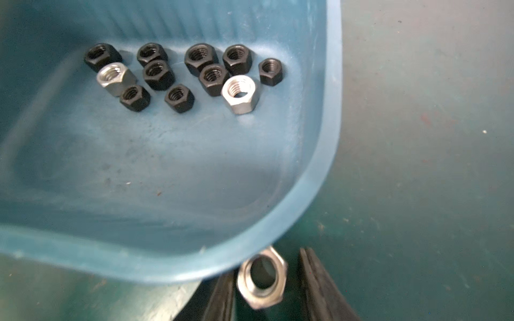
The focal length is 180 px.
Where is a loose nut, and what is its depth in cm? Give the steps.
Location: (261, 298)
Edge pixels: (241, 295), (287, 265)
Size in the image = √((287 − 241)² + (295 − 265)²) = 55 px
Actual size ≈ 2.5 cm
Depth = focal length × actual size ÷ size in the image = 180 × 2.5 ÷ 55 = 8.2 cm
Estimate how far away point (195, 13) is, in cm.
15.3
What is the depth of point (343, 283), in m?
0.096
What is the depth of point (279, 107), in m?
0.143
